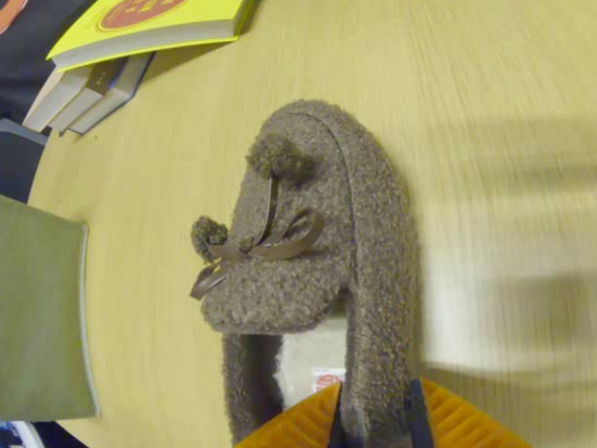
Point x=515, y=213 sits 0.16 m from the camera.
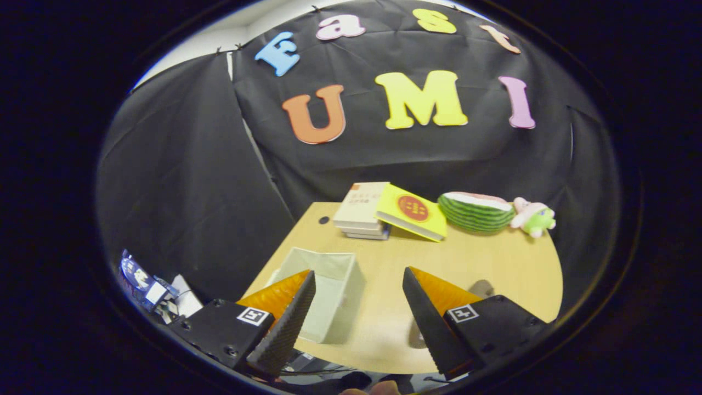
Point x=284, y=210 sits 1.20 m from the camera.
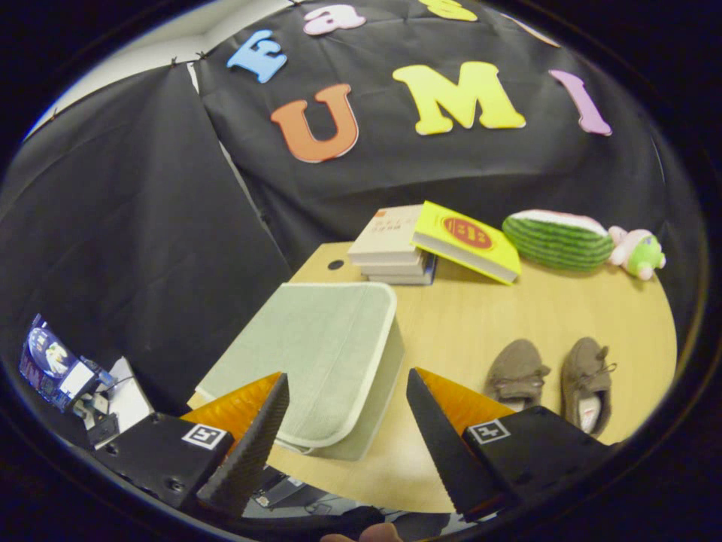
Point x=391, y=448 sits 0.26 m from the camera.
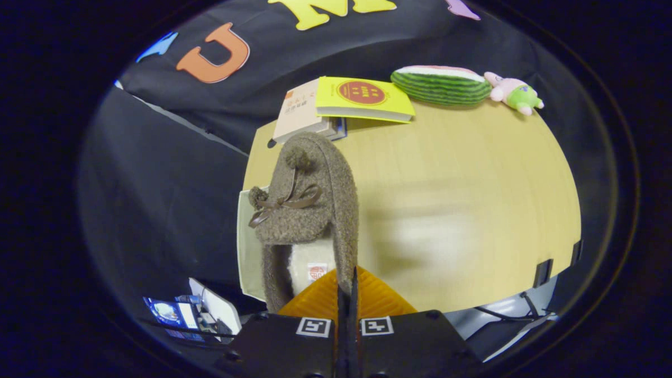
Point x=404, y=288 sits 0.32 m from the camera.
